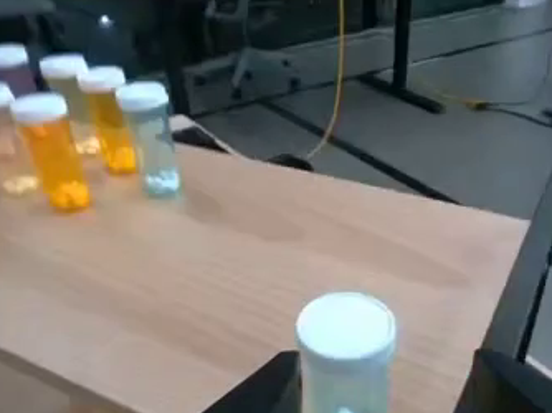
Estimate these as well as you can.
Estimate how far from the lens the teal bottle at [346, 387] is.
Answer:
141 mm
Lining up with the teal bottle at [346, 387] — what's the left/right and up/down move for the gripper?
Answer:
Left 10 mm, then down 21 mm
